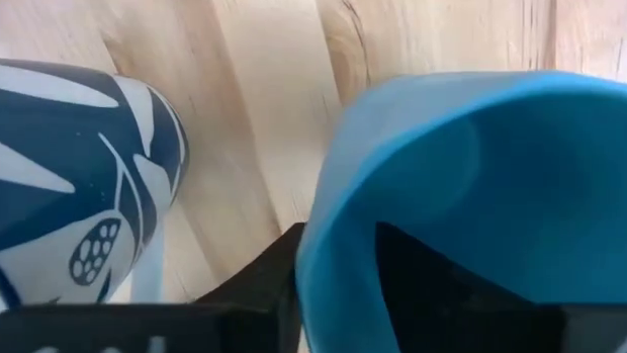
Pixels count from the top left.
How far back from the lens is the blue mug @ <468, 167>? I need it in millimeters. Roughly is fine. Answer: 149 millimetres
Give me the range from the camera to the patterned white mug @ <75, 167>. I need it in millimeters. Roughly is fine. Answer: 77 millimetres
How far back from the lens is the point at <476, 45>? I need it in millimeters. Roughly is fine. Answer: 139 millimetres
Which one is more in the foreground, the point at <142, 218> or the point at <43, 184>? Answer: The point at <43, 184>
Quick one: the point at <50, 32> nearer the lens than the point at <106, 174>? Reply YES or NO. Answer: NO
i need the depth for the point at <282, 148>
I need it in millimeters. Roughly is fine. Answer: 157 millimetres
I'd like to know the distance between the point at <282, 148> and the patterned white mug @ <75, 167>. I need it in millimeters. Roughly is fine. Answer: 91 millimetres
